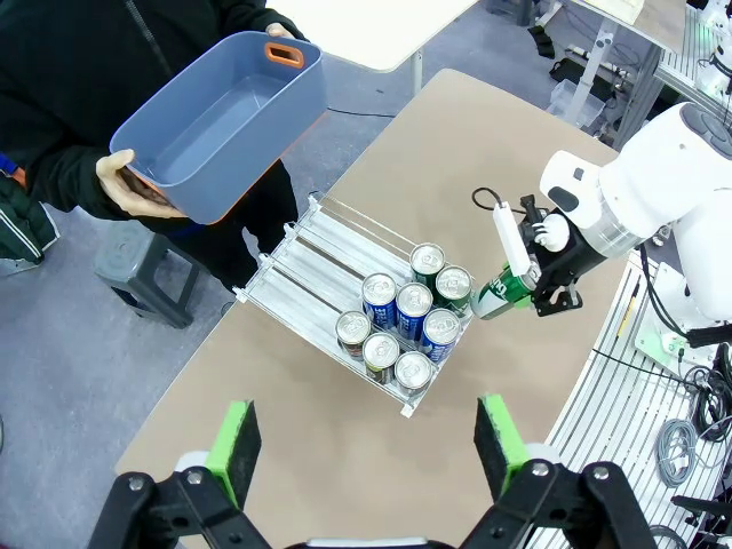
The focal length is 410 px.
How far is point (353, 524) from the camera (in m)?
0.579
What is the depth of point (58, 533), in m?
1.266
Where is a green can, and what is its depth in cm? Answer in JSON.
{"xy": [507, 288], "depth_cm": 53.6}
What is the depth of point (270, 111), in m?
0.475
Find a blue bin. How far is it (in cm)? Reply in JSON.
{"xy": [204, 137], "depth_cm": 57.0}
